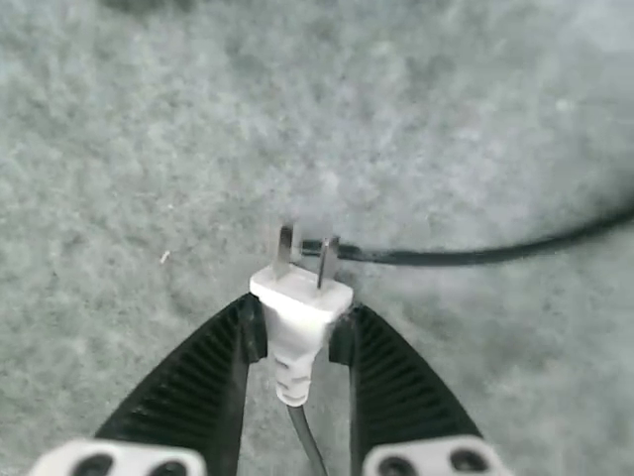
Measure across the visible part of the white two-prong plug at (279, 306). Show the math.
Physical size ≈ 2.2 cm
Edge pixels: (251, 293), (328, 329)
Size in pixels = √((328 − 251)² + (329 − 293)²) = 85 px
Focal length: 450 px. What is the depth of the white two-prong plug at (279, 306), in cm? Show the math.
Depth = focal length × physical size ÷ size in pixels = 450 × 2.2 ÷ 85 = 11.6 cm
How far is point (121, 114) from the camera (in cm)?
10.7
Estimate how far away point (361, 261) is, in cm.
12.2
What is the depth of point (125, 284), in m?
0.13
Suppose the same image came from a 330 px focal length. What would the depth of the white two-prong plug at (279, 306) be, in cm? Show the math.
Depth = focal length × physical size ÷ size in pixels = 330 × 2.2 ÷ 85 = 8.5 cm
